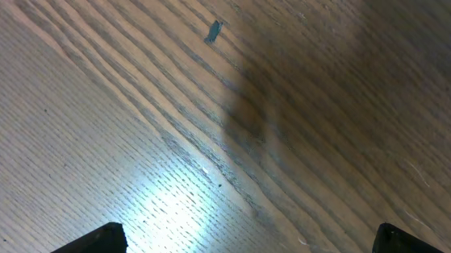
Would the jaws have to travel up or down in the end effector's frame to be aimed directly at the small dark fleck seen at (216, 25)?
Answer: Up.
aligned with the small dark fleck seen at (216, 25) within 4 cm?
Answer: No.
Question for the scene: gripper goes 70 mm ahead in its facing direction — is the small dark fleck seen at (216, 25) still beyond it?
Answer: Yes.
